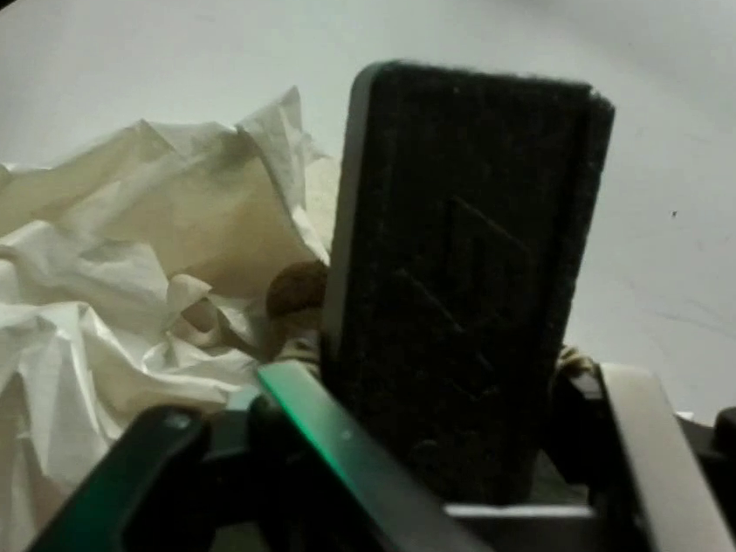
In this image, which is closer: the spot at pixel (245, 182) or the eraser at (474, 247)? eraser at (474, 247)
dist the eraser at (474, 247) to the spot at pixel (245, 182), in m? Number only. 0.099
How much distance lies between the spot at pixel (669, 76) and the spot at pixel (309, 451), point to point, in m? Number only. 0.290
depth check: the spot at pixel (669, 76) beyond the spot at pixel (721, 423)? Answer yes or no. Yes
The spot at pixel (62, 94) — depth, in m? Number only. 0.269
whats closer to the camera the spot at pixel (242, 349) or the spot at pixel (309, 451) spot at pixel (309, 451)
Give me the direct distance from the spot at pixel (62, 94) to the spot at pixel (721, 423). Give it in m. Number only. 0.267
